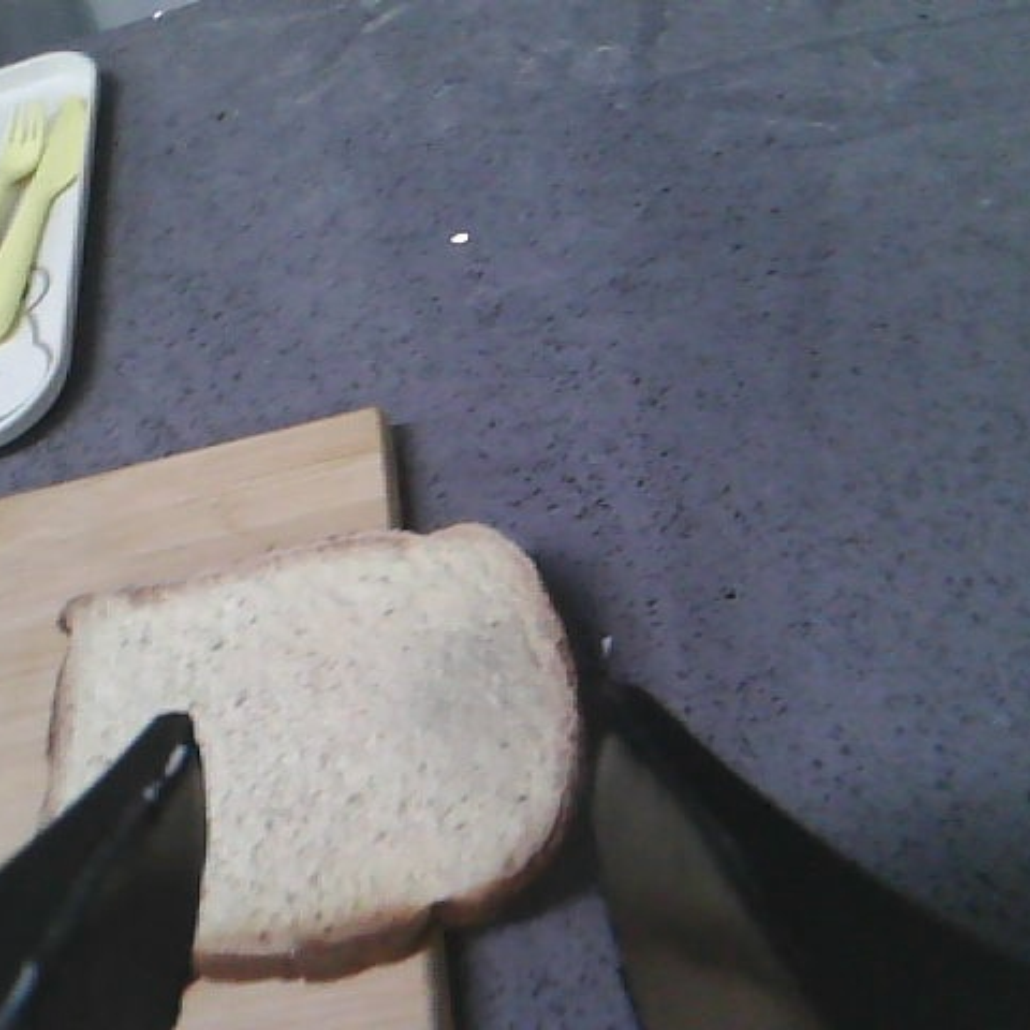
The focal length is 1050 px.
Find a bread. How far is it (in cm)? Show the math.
Pixel: (376, 681)
Endpoints: (268, 559), (362, 967)
Apparent size = sqrt((362 - 268)^2 + (967 - 559)^2) = 419 px
True size: about 10.7 cm
Depth = focal length * true size / apparent size = 1050 * 10.7 / 419 = 26.8 cm
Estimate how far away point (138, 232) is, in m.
0.47
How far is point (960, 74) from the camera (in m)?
0.38
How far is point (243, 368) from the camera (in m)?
0.40
